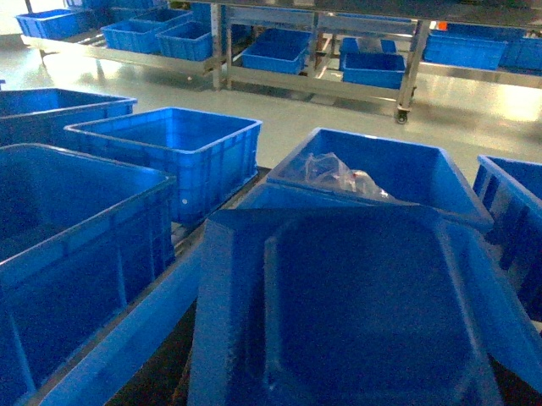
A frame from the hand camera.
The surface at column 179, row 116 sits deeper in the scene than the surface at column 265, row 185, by 51.6 cm.
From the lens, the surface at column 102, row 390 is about 21.9 cm away.
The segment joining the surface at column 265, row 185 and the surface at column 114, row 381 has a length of 36.7 cm.
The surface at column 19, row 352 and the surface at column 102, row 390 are 17.7 cm apart.
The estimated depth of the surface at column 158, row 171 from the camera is 54.7 cm.
